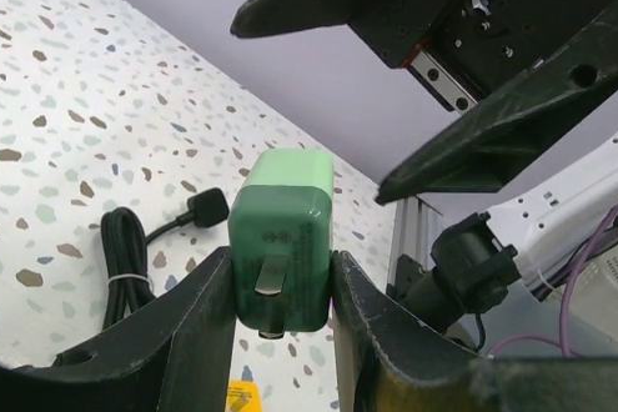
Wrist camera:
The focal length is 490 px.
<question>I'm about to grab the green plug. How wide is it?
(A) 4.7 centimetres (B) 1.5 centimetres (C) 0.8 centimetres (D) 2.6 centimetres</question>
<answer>(D)</answer>
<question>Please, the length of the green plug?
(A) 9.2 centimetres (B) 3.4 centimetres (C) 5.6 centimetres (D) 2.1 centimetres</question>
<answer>(C)</answer>
